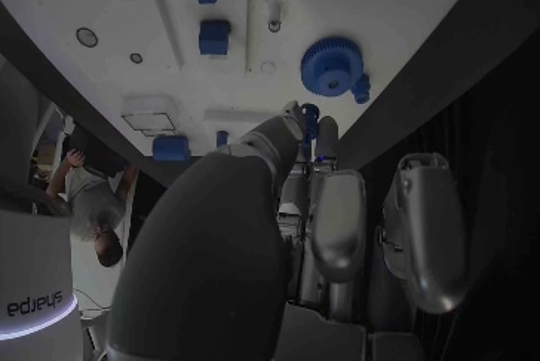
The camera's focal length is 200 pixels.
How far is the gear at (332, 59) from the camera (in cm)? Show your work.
True size ≈ 4.7 cm
Edge pixels: (332, 37), (332, 95)
Size in the image = 95 - 37 = 58 px
Depth = focal length * true size / size in the image = 200 * 4.7 / 58 = 16.2 cm
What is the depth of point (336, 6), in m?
0.12
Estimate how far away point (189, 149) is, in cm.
36.3
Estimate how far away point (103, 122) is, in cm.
27.4
